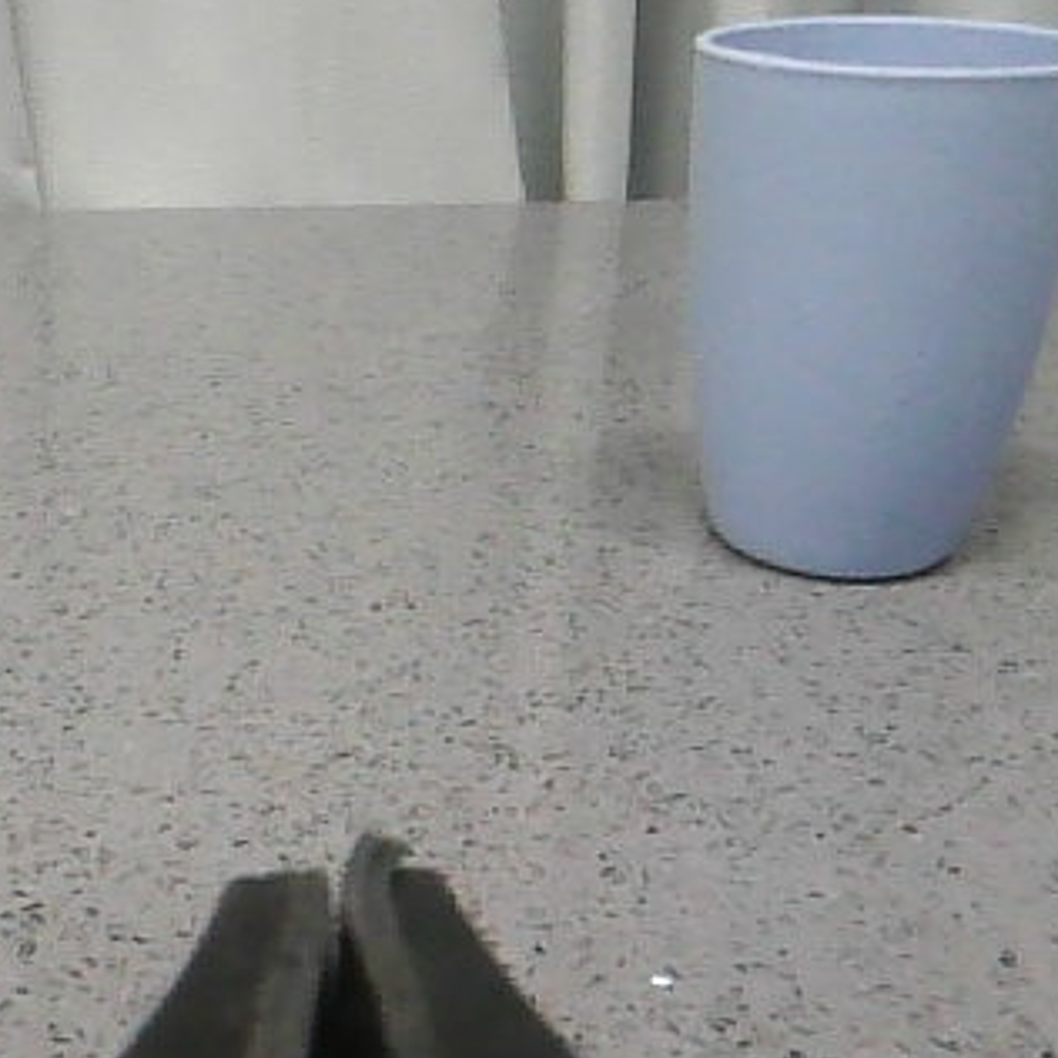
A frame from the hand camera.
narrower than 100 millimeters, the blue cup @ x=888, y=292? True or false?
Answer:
true
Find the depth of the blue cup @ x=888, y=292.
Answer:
approximately 310 millimeters
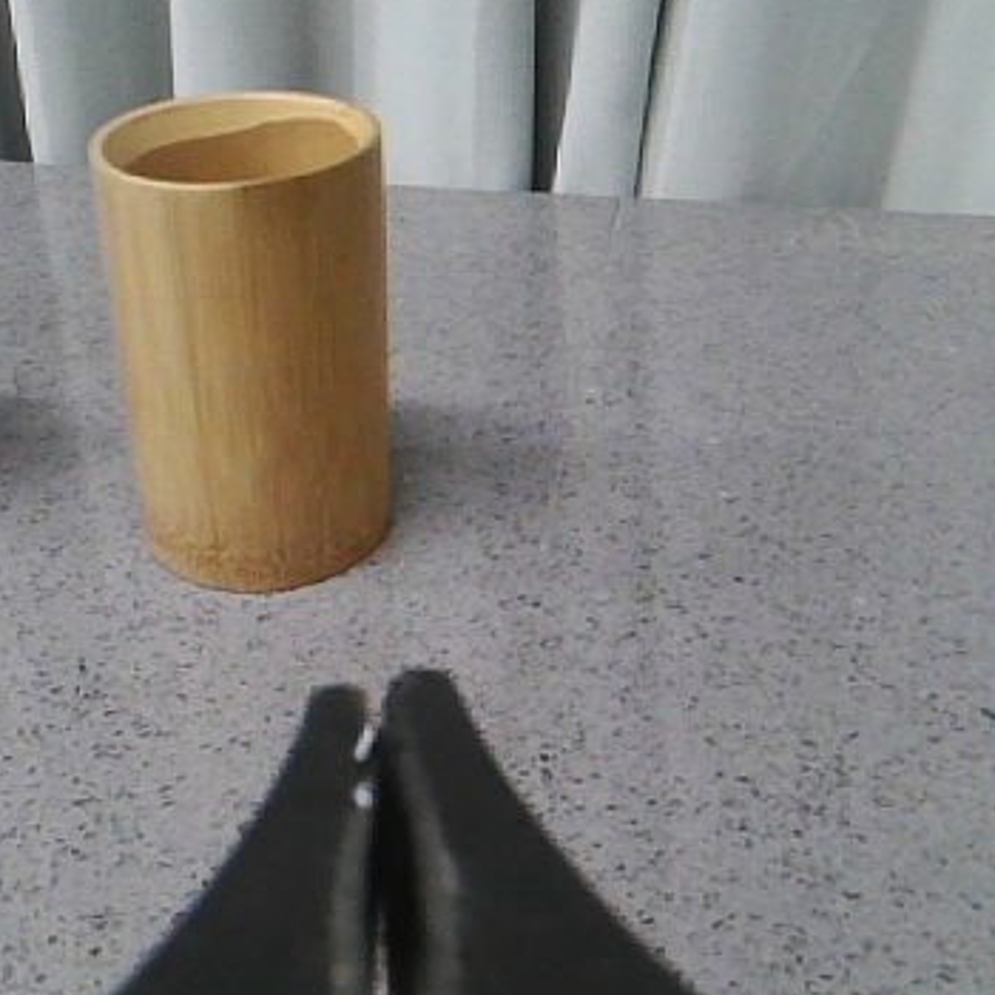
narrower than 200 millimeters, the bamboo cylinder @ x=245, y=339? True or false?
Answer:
true
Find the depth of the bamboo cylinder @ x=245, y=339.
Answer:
approximately 371 millimeters
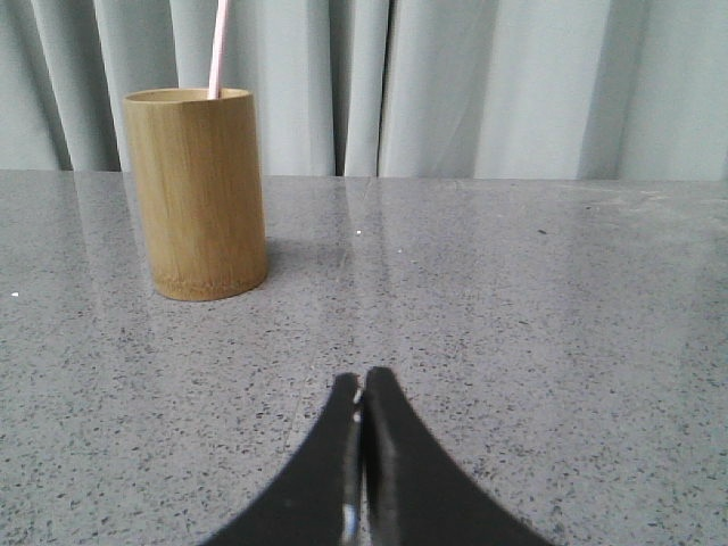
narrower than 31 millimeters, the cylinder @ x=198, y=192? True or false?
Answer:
false
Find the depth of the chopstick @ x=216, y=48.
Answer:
approximately 382 millimeters
